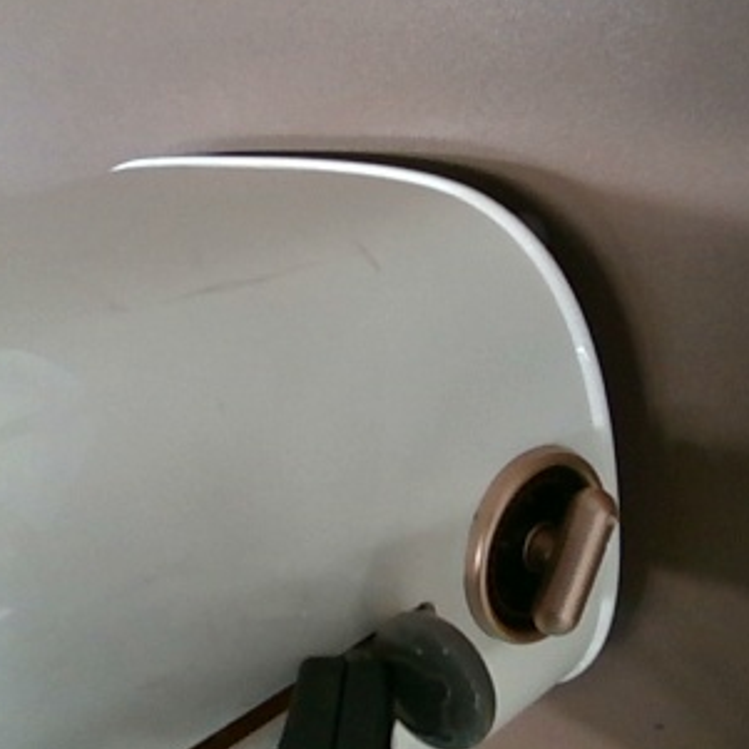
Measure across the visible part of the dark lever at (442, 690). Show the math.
Physical size ≈ 2.5 cm
Endpoints: (388, 619), (480, 740)
Size in the image = √((480 − 388)² + (740 − 619)²) = 152 px
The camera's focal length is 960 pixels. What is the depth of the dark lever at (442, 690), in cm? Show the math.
Distance = focal length × physical size / size in the image = 960 × 2.5 / 152 = 15.8 cm
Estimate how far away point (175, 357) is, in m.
0.157
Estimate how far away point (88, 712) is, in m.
0.135
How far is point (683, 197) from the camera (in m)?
0.191
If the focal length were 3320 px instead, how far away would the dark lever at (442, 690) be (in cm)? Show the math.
Distance = focal length × physical size / size in the image = 3320 × 2.5 / 152 = 54.6 cm
